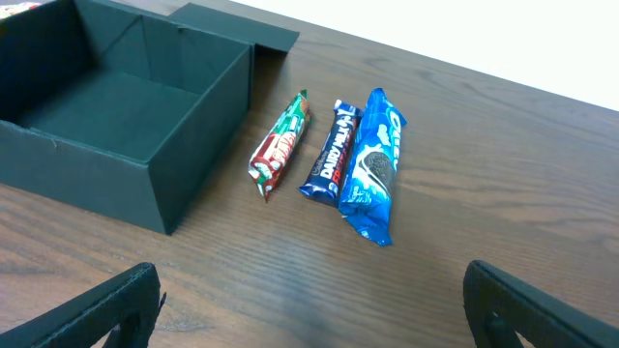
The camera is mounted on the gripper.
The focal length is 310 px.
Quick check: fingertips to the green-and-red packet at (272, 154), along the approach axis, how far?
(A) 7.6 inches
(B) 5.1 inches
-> (A) 7.6 inches
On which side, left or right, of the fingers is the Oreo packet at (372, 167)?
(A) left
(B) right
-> (B) right
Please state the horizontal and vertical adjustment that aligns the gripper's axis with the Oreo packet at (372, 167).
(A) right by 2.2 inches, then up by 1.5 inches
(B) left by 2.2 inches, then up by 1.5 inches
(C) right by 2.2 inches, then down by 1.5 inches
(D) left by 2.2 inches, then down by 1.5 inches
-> (C) right by 2.2 inches, then down by 1.5 inches
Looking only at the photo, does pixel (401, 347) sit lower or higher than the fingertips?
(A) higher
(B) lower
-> (B) lower
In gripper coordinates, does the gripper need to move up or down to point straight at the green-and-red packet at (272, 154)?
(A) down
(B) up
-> (A) down
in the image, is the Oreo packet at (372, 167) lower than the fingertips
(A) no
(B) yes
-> (A) no
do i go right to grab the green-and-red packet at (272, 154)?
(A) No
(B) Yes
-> (A) No
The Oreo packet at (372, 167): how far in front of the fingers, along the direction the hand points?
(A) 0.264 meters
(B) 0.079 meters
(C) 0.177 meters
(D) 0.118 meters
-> (C) 0.177 meters
